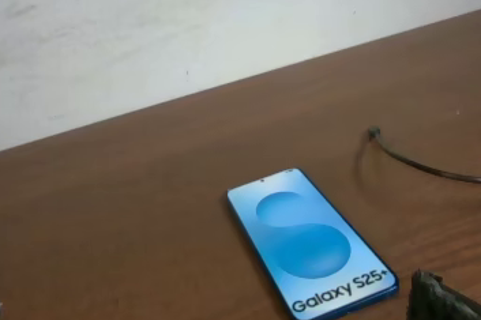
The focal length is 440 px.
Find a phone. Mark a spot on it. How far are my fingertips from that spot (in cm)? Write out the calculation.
Where the fingertips would meet: at (202, 299), depth ~ 9.5 cm
Phone: at (331, 275), depth ~ 30.1 cm
Ahead = object depth - fingertip depth = 30.1 - 9.5 = 20.6 cm
Right of the fingertips ~ 8.6 cm
Down from the fingertips ~ 5.7 cm
Straight-line distance = sqrt(ahead**2 + right**2 + down**2) = sqrt(20.6**2 + 8.6**2 + 5.7**2) = 23.0 cm
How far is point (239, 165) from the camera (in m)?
0.453
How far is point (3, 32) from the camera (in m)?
0.537
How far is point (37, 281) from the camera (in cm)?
36.4
